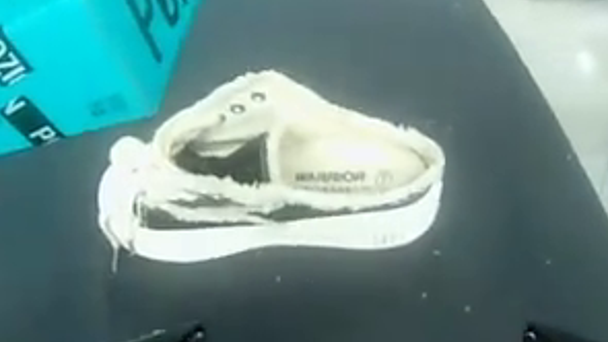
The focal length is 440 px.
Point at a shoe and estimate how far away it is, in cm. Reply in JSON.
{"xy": [275, 186], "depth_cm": 23.4}
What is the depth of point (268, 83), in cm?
27.2
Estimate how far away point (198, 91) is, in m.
0.431
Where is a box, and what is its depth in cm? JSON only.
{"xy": [79, 21], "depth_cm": 29.7}
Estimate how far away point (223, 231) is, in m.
0.288
